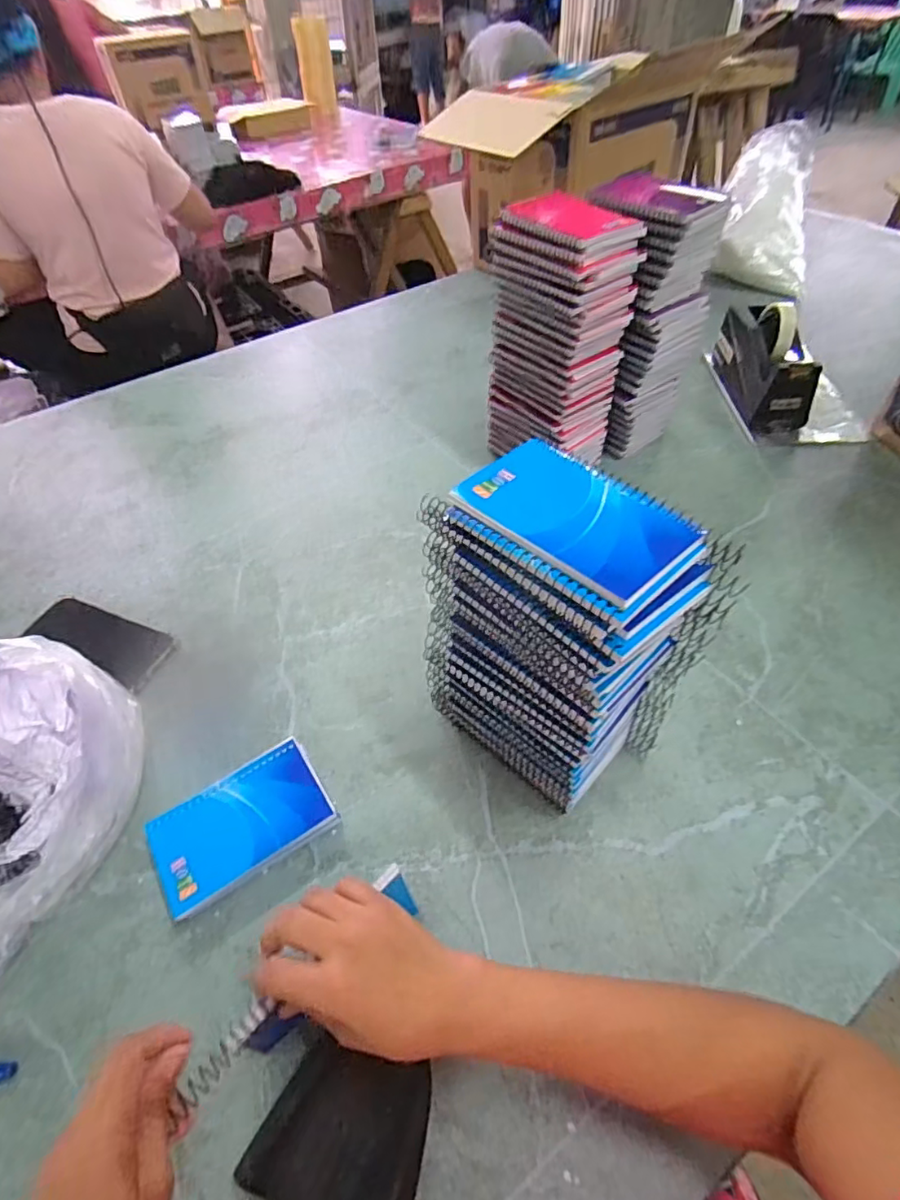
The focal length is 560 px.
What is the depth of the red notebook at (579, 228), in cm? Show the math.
Opposite edges: (505, 208), (637, 246)
True size ≈ 13.9 cm
Size in pixels = √((637 − 505)² + (246 − 208)²) = 137 px
Distance from the camera = focal length × true size ÷ size in pixels = 560 × 13.9 ÷ 137 = 56.8 cm
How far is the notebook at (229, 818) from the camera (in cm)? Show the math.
Opposite edges: (157, 883), (322, 784)
True size ≈ 15.6 cm
Size in pixels = √((322 − 157)² + (883 − 784)²) = 192 px
Distance from the camera = focal length × true size ÷ size in pixels = 560 × 15.6 ÷ 192 = 45.5 cm
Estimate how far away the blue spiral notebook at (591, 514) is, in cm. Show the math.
Opposite edges: (483, 467), (668, 583)
True size ≈ 12.9 cm
Size in pixels = √((668 − 483)² + (583 − 467)²) = 218 px
Distance from the camera = focal length × true size ÷ size in pixels = 560 × 12.9 ÷ 218 = 33.1 cm
